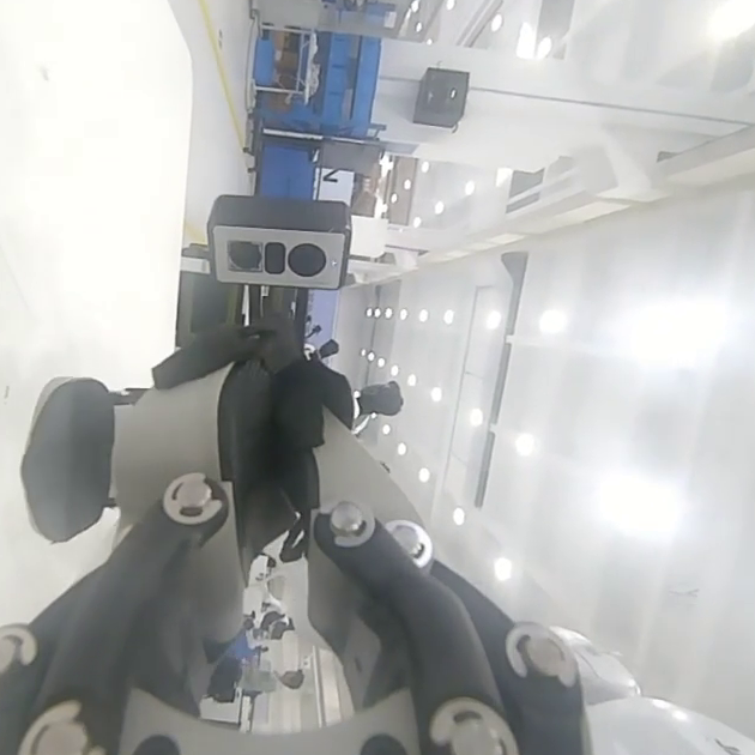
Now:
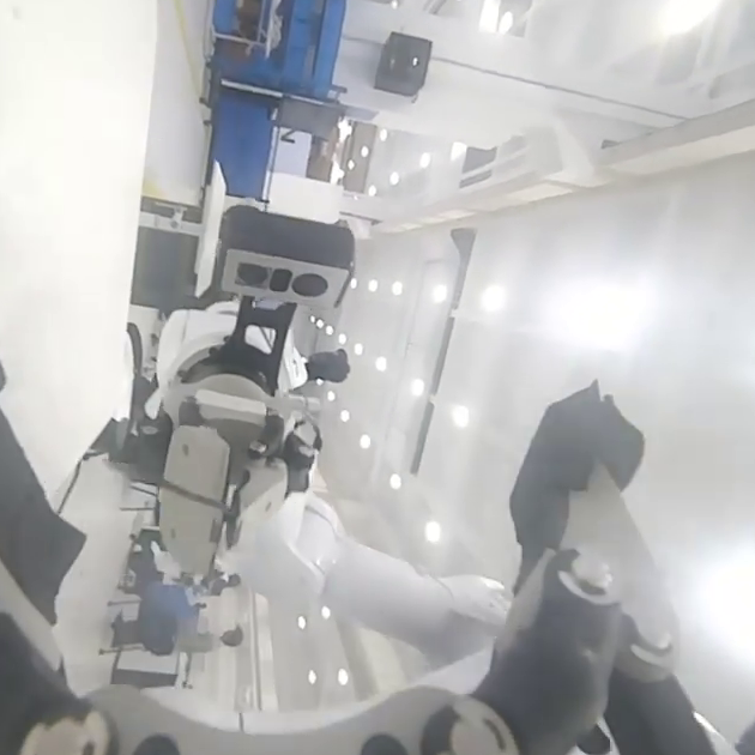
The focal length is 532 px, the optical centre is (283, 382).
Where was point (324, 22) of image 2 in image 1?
[360, 65]
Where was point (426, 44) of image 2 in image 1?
[463, 76]
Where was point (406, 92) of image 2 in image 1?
[446, 124]
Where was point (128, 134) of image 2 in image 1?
[164, 183]
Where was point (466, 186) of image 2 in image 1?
[514, 210]
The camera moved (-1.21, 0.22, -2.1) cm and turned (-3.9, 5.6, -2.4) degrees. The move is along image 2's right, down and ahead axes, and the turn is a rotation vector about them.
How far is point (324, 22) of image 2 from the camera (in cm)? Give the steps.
In image 1: (360, 65)
Lens distortion: small
With the camera's turn undone = (360, 65) rotated by (3.9, -5.6, 2.4) degrees = (324, 20)
Parallax in y = 20 − 22 = -2 px, too small to triangulate
Depth by eye ≈ 470.3 cm
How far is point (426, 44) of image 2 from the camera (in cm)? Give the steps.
In image 1: (463, 76)
Lens distortion: small
With the camera's turn undone = (463, 76) rotated by (3.9, -5.6, 2.4) degrees = (426, 43)
Parallax in y = 43 − 44 = -1 px, too small to triangulate
Depth by eye ≈ 445.4 cm
